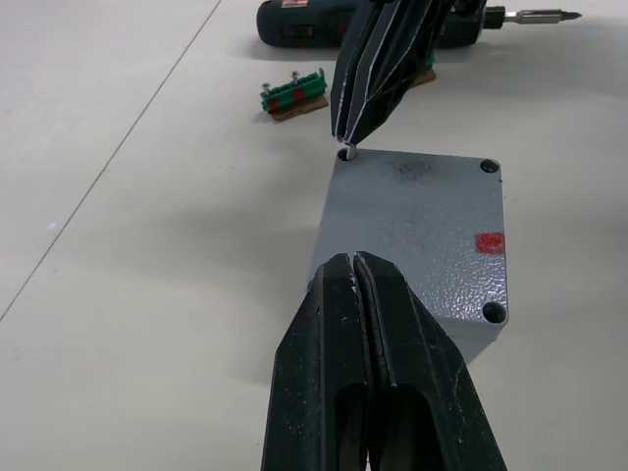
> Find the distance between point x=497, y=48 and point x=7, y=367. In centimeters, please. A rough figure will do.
Close to 36 centimeters.
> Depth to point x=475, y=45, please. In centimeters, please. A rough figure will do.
It's about 27 centimeters away.
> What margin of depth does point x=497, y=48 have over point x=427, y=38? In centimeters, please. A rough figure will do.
Around 13 centimeters deeper.
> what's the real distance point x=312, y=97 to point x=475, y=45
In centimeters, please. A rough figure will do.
About 13 centimeters.
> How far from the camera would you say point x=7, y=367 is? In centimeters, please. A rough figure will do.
I'd say 20 centimeters.
